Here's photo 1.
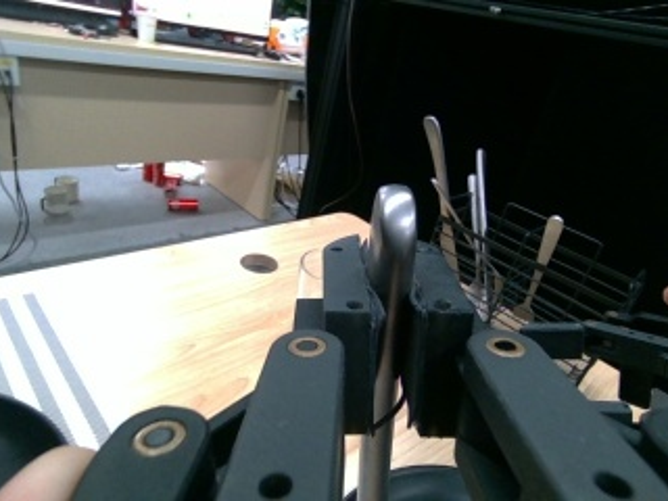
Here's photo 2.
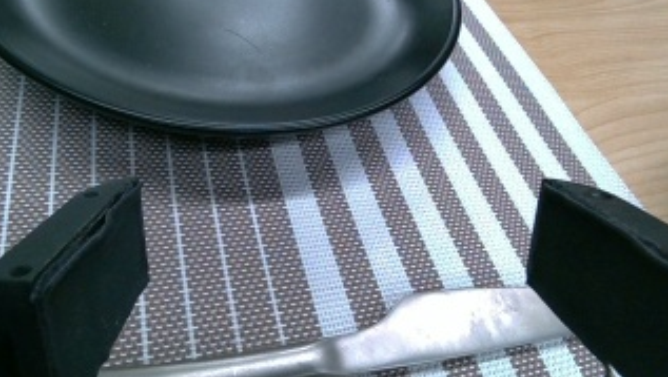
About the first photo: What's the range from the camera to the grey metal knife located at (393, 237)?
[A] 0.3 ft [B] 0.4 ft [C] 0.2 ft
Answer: A
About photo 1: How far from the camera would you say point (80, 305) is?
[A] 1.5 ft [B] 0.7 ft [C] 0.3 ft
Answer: A
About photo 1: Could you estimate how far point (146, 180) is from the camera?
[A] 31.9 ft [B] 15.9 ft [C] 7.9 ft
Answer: C
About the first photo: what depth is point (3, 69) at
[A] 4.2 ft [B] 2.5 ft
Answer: A
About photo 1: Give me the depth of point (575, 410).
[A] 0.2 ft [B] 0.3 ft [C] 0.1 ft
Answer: A
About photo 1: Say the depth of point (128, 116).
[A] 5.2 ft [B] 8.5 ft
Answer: A
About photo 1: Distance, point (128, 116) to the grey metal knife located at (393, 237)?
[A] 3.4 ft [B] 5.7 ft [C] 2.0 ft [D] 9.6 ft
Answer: B
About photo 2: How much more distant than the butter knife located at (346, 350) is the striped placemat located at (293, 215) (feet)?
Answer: 0.1 ft
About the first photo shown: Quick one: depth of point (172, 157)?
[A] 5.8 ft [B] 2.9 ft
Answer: A
